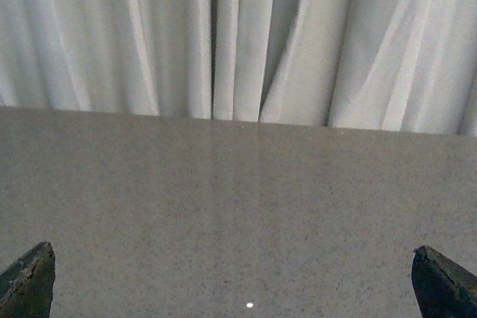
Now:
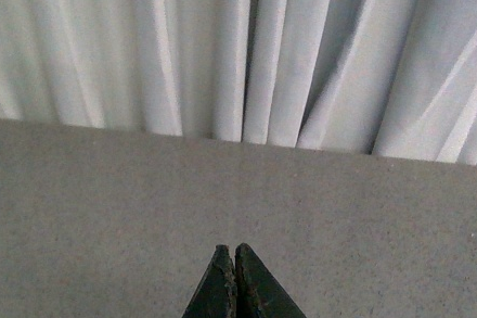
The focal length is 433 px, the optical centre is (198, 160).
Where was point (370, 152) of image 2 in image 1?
[324, 125]
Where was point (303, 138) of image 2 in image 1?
[263, 113]
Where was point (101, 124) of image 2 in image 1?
[88, 109]
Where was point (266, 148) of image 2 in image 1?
[232, 122]
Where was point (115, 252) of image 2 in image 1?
[93, 200]
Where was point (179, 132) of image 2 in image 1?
[156, 113]
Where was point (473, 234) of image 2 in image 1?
[403, 183]
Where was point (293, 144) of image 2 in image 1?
[255, 119]
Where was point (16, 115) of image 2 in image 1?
[14, 103]
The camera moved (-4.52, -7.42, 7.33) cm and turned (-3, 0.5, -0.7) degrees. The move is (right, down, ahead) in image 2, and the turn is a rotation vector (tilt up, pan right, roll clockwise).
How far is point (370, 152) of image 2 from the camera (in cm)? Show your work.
Same point in image 1: (324, 125)
Lens distortion: small
Without the rotation = (324, 125) rotated by (3, -0.5, 0.7) degrees = (321, 104)
Shift in x = 321 − 370 = -49 px
Pixels from centre = 321 − 198 = 123 px
Depth = (focal length × move right − pixels from centre × move ahead) / shift = (433 × (-4.52) − 123 × 7.33) / (-49) = (-1957.16 − 901.59) / (-49) = -2858.75 / (-49) = 58.3 cm
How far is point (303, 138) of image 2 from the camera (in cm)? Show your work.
Same point in image 1: (263, 113)
Lens distortion: small
Without the rotation = (263, 113) rotated by (3, -0.5, 0.7) degrees = (260, 91)
Shift in y = 91 − 138 = -47 px
Pixels from centre = 91 − 160 = -69 px
Depth = (focal length × move down − pixels from centre × move ahead) / shift = (433 × (-7.42) − (-69) × 7.33) / (-47) = (-3212.86 − (-505.77)) / (-47) = -2707.09 / (-47) = 57.6 cm
